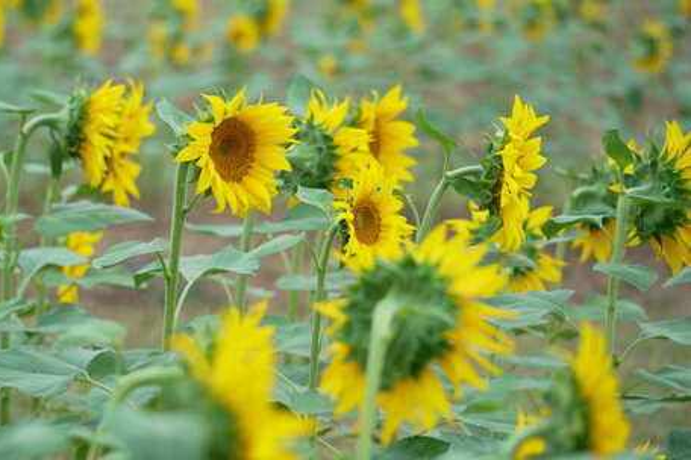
the sunflower center disc at pixel 232,149_width (feet)	0.2
the sunflower at pixel 417,332 z-depth (feet)	4.4
the sunflower at pixel 417,332 width across (feet)	0.7
viewer distance to the sunflower stem at pixel 11,233 (feet)	6.5
the sunflower center disc at pixel 232,149 max extent (feet)	0.3
depth to the green leaf at pixel 85,218 (feet)	6.2
